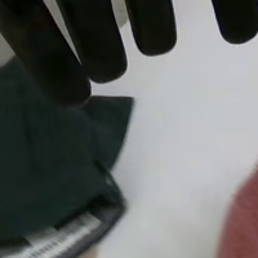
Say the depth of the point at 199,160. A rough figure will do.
~38 centimeters

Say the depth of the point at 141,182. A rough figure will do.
~39 centimeters

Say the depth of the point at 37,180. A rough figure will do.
~40 centimeters

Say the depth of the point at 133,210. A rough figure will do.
~38 centimeters

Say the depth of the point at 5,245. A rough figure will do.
~36 centimeters

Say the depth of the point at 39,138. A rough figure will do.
~43 centimeters

